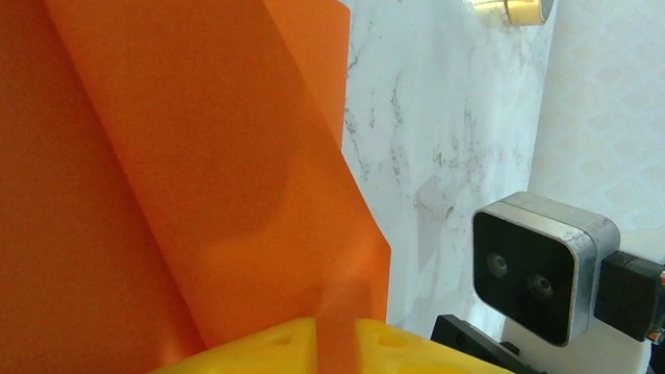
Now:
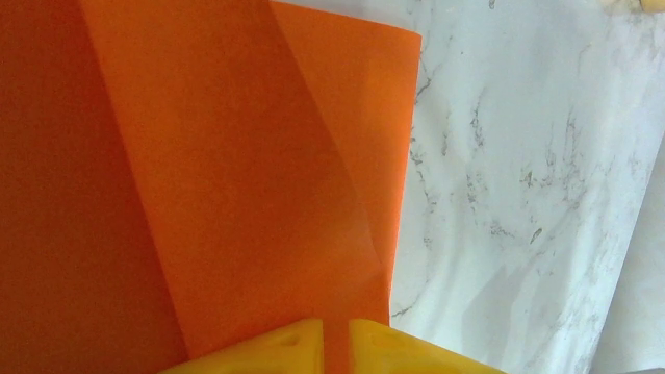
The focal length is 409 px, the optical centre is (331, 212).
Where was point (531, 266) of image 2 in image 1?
[447, 241]
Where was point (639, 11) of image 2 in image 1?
[508, 24]
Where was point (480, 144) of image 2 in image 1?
[399, 122]
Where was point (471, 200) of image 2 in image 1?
[396, 173]
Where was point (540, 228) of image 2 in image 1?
[452, 206]
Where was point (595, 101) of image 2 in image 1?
[484, 96]
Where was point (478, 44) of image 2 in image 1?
[392, 31]
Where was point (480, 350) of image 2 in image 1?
[413, 318]
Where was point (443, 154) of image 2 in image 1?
[371, 127]
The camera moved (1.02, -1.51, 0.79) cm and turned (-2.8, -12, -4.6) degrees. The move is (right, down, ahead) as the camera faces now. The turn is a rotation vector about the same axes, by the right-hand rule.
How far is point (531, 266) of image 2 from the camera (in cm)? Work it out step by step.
Same point in image 1: (447, 241)
Lens distortion: small
Without the rotation = (447, 241) rotated by (2.8, 12, 4.6) degrees = (544, 236)
Shift in y = 236 − 266 = -30 px
Pixels from centre = 236 − 212 = 24 px
Depth = (focal length × move down − pixels from centre × move ahead) / shift = (409 × (-1.51) − 24 × 0.79) / (-30) = (-617.59 − 18.96) / (-30) = -636.55 / (-30) = 21.2 cm
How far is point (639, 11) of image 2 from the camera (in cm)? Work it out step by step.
Same point in image 1: (508, 24)
Lens distortion: small
Without the rotation = (508, 24) rotated by (2.8, 12, 4.6) degrees = (647, -7)
Shift in y = -7 − 11 = -18 px
Pixels from centre = -7 − 212 = -219 px
Depth = (focal length × move down − pixels from centre × move ahead) / shift = (409 × (-1.51) − (-219) × 0.79) / (-18) = (-617.59 − (-173.01)) / (-18) = -444.58 / (-18) = 24.7 cm
